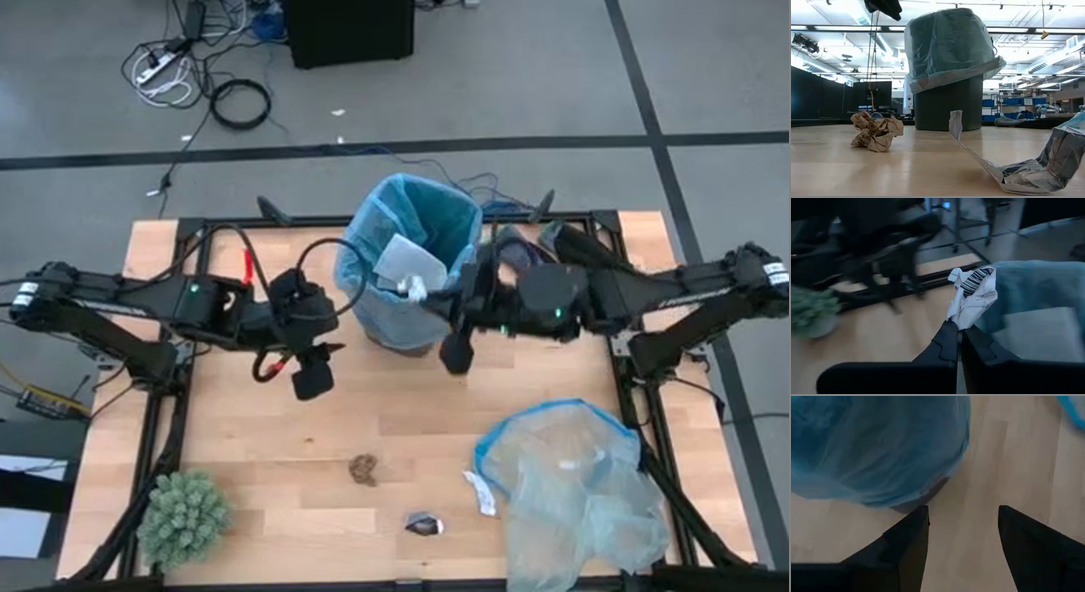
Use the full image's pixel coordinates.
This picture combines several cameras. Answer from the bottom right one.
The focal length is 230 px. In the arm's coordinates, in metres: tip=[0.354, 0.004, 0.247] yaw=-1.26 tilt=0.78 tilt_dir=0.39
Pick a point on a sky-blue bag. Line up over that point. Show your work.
Sky-blue bag: pixel (851, 424)
Where the gripper would land: (965, 560)
Error right in the picture ≈ -0.059 m
Error up in the picture ≈ 0.046 m
Picture right, in the arm's axes = (cos(yaw), sin(yaw)) = (cos(-1.26), sin(-1.26)) = (0.306, -0.952)
Picture up, in the arm's axes = (-sin(yaw), cos(yaw)) = (0.952, 0.306)
Move = error right × picture right + error up × picture up = -0.059 × (0.306, -0.952) + 0.046 × (0.952, 0.306) = (0.026, 0.070) m
Target = tip + move = (0.354, 0.004) + (0.026, 0.070) = (0.380, 0.074) m
Distance to move = √(0.026² + 0.070²) = 0.075 m
Lined up already (within 0.02 m)? 0.075 ≥ 0.02, so no
